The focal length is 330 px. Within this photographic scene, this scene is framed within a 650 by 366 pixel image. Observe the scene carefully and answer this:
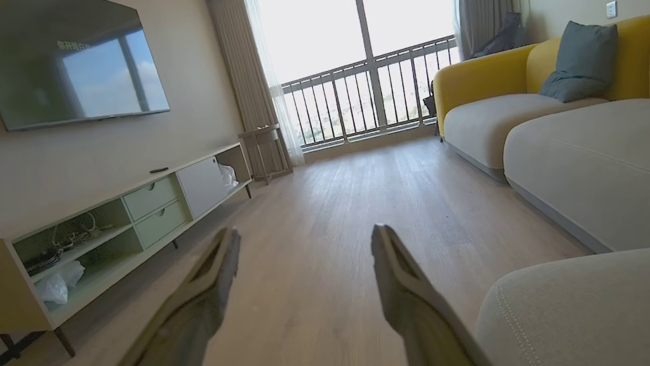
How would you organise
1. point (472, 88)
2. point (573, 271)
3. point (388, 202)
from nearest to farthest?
1. point (573, 271)
2. point (388, 202)
3. point (472, 88)

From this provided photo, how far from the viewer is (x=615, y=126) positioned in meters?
0.988

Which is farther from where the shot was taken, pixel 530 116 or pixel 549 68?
pixel 549 68

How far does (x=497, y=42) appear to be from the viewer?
2.853m

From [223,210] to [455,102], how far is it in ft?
6.418

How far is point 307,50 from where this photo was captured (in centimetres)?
352.1

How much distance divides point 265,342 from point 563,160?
1.052 meters

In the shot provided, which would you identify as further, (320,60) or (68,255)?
(320,60)

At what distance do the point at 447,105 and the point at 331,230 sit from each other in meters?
1.503

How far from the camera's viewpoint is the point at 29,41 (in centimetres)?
135.5

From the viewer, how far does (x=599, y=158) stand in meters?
0.874

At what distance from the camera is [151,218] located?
5.157ft

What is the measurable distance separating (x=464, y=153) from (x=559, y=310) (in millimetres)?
1872

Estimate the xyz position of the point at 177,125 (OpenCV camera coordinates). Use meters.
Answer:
(-1.117, -0.434, 2.422)

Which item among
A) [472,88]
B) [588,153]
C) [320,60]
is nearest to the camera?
[588,153]

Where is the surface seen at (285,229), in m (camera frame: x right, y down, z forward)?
(-0.226, 0.268, 1.862)

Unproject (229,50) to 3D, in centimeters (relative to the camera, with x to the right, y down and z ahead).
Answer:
(-99.9, -138.9, 339.7)

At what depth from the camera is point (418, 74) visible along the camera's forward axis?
3.409 m

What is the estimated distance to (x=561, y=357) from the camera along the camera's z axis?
34.3 centimetres

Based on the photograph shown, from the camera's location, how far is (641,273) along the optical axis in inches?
15.84

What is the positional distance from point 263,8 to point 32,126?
9.081 feet

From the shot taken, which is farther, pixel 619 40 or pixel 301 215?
pixel 301 215

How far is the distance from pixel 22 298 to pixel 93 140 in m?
0.964
